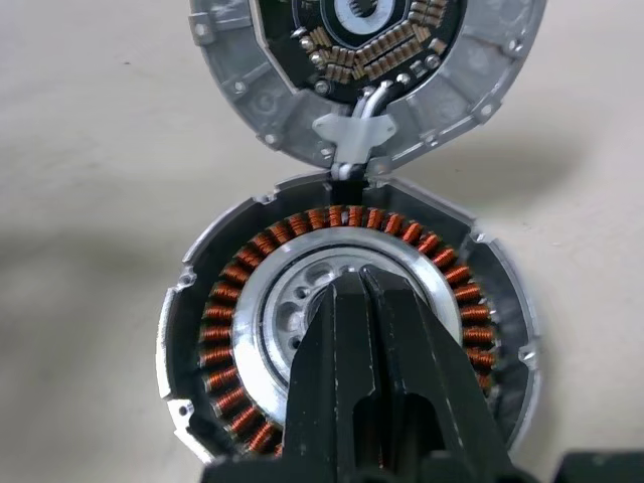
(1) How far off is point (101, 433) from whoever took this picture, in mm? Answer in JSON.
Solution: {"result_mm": 114}
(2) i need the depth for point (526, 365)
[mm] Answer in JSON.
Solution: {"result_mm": 96}
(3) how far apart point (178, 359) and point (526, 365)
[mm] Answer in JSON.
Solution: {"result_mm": 87}
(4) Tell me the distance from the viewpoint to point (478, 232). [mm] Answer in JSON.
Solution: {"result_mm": 107}
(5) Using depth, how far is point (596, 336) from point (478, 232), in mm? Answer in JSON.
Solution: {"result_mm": 52}
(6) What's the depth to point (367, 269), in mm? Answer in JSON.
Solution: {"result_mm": 103}
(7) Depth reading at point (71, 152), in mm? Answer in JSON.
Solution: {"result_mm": 171}
